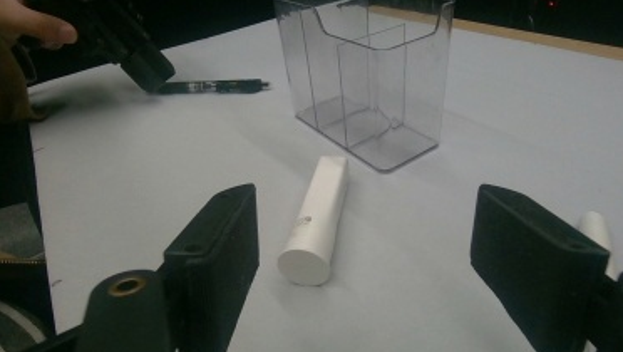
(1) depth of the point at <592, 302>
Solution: Somewhere near 0.06 metres.
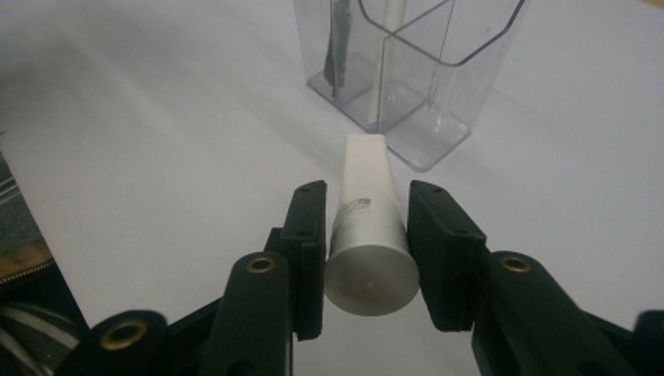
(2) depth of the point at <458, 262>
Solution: Somewhere near 0.07 metres.
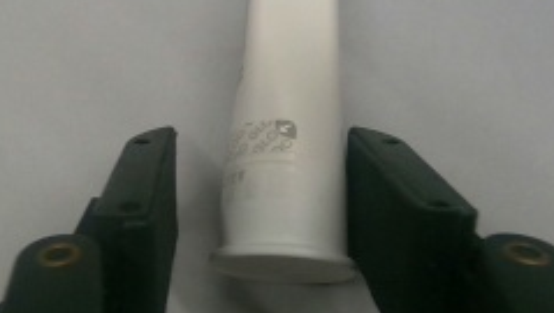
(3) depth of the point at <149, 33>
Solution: Somewhere near 0.12 metres.
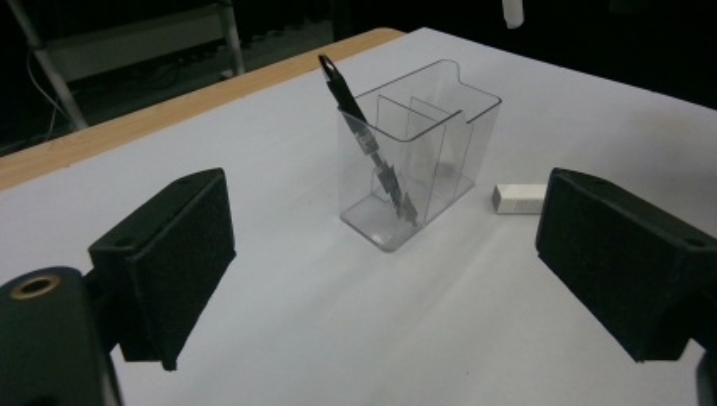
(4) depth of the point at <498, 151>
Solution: Somewhere near 0.39 metres.
